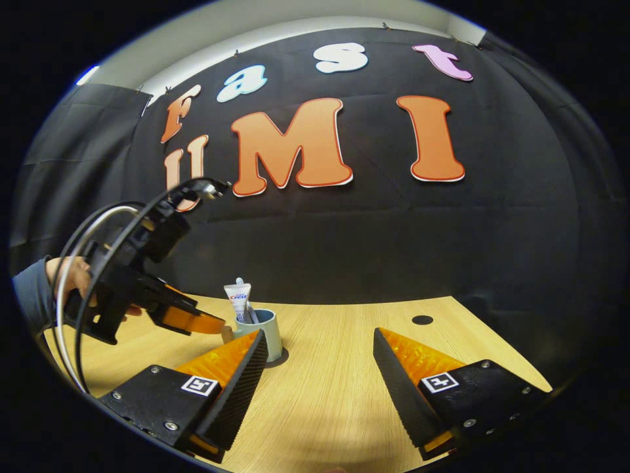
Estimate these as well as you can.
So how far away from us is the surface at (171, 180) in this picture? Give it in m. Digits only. 0.686
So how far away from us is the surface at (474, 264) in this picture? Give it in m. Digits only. 0.448
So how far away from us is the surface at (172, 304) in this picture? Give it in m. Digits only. 0.228
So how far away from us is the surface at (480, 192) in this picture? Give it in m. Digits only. 0.406
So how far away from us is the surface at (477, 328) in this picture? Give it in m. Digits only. 0.311
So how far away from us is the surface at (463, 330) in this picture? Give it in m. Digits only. 0.322
